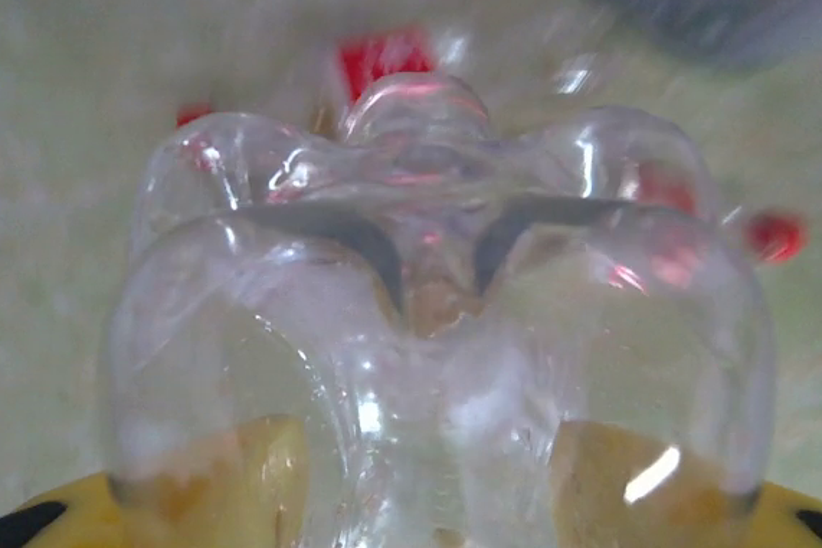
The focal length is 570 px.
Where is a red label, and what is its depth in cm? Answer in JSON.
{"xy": [398, 51], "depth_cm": 28.2}
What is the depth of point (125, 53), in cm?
31.4
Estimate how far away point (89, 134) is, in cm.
30.6
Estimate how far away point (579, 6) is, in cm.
37.0
